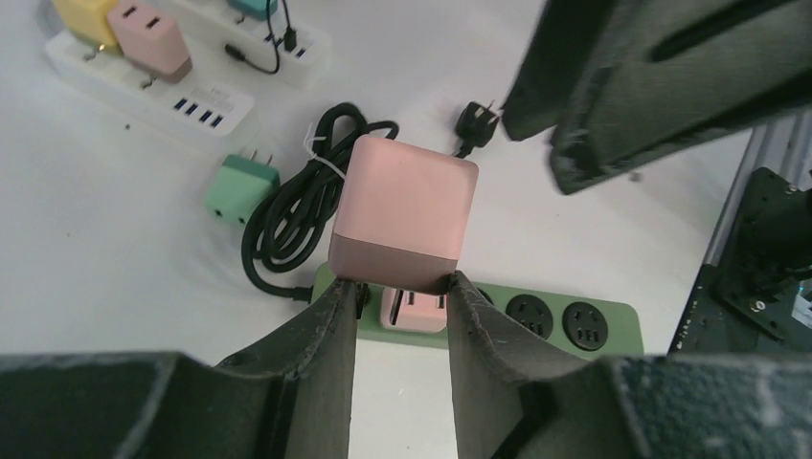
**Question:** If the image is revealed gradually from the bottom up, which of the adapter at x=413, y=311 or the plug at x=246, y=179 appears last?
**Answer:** the plug

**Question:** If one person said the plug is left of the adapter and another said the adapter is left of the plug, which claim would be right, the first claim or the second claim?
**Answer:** the first claim

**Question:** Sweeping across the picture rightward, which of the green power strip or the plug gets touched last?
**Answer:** the green power strip

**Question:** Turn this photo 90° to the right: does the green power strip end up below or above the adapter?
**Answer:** below

